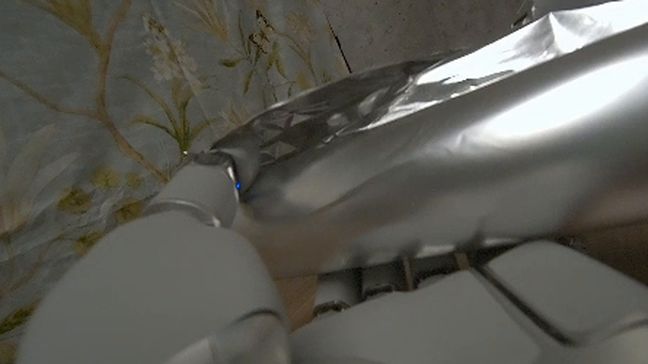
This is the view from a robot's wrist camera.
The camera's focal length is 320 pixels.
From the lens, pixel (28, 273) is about 31.5cm away.
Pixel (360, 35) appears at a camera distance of 89.6cm.
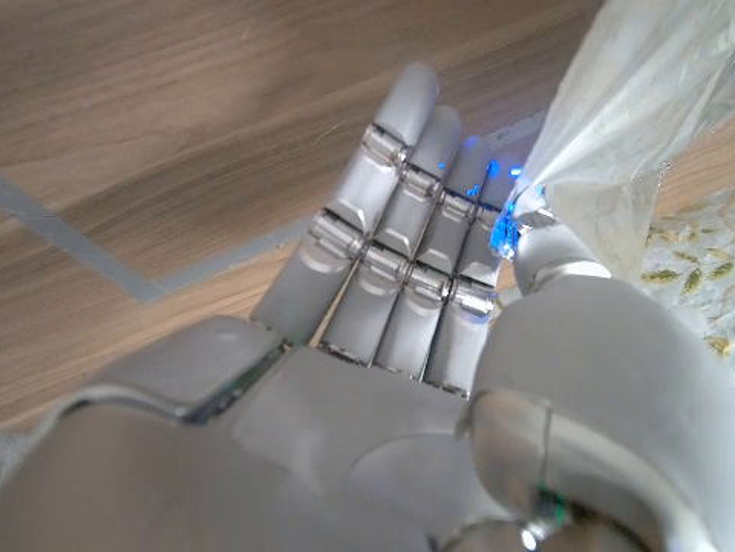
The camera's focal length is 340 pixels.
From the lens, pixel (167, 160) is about 25.3cm away.
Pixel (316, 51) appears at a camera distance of 22.2cm.
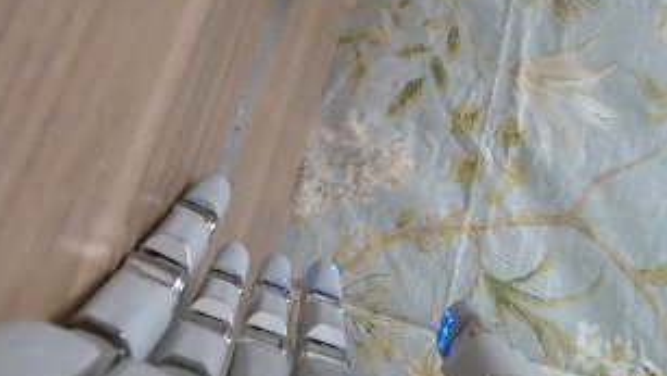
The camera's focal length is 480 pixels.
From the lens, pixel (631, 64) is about 52.2cm away.
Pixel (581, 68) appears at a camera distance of 52.4cm.
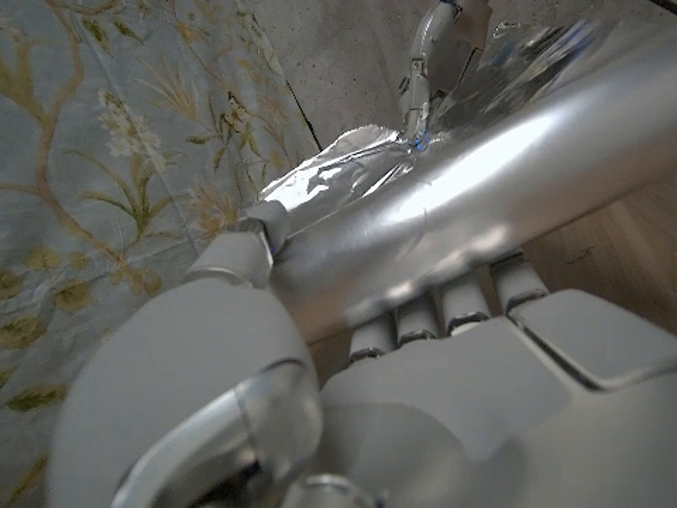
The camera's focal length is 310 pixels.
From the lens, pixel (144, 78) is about 51.3cm away.
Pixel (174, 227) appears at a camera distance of 48.4cm.
